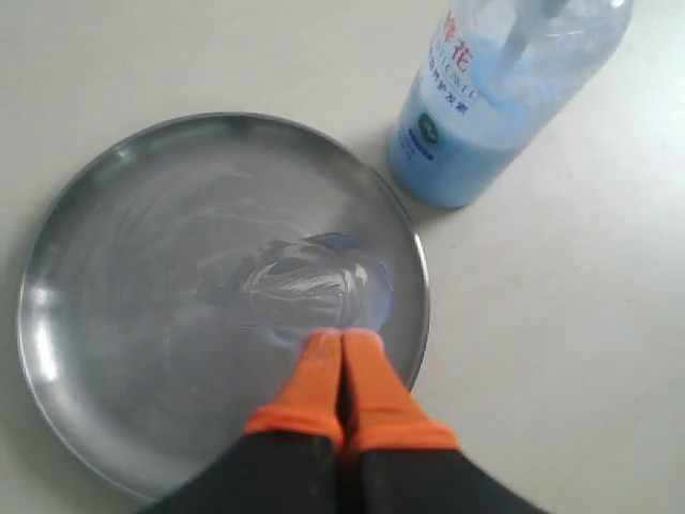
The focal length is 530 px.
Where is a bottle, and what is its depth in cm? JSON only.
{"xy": [507, 61], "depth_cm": 25.4}
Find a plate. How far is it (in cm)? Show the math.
Position in the image: (219, 236)
Opposite edges: (24, 371), (398, 202)
Apparent size = √((398 − 24)² + (371 − 202)²) = 410 px
Actual size ≈ 25.6 cm
Distance from the camera = focal length × actual size ÷ apparent size = 530 × 25.6 ÷ 410 = 33.1 cm
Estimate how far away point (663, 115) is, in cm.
45.6
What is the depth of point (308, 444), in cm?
7.3
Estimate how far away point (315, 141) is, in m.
0.39
